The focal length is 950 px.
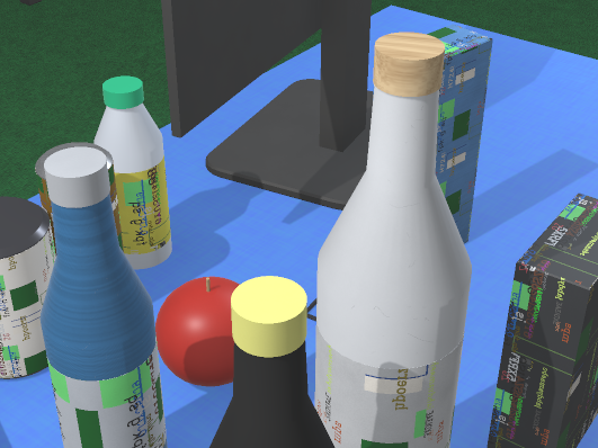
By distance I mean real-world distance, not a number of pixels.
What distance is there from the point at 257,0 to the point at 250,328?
430mm

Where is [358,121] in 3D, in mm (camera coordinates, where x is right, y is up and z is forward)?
(59, 101, 934)

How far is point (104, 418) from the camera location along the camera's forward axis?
518 mm

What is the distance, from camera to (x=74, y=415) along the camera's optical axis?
52.1 cm

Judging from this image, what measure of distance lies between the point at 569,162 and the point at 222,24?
39.8 cm

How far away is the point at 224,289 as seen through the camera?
0.641 metres

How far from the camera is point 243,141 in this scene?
3.064 ft

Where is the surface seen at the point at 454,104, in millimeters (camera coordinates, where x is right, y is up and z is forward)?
(116, 89, 708)

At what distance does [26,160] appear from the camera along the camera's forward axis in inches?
101.44

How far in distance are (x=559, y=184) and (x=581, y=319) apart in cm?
40.2

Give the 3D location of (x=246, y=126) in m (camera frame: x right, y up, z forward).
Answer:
(-0.053, 0.098, 0.959)

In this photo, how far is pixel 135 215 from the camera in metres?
0.747

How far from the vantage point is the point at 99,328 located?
1.600 feet

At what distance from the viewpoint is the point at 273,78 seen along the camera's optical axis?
1.077 m

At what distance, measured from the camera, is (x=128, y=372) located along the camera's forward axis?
19.99 inches

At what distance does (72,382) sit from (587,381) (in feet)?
0.985
